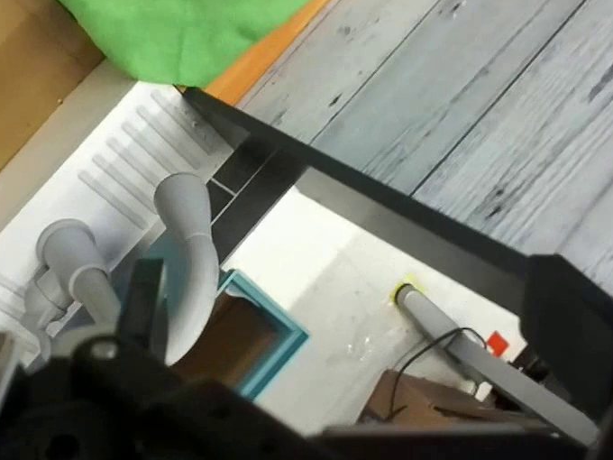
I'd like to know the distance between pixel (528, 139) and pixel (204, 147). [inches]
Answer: 11.1
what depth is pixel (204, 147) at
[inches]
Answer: 23.1
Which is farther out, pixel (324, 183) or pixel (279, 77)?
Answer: pixel (279, 77)
